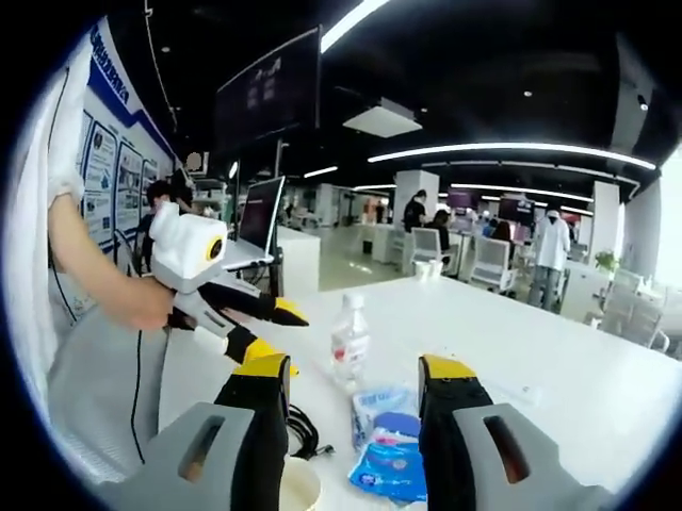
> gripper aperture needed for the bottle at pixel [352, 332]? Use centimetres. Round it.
Probably around 6 cm.
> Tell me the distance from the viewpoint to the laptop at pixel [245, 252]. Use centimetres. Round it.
It's roughly 67 cm from the lens.
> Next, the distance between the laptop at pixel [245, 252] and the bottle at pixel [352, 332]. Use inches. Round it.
approx 20 in
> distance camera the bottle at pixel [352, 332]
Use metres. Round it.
The depth is 0.33 m.
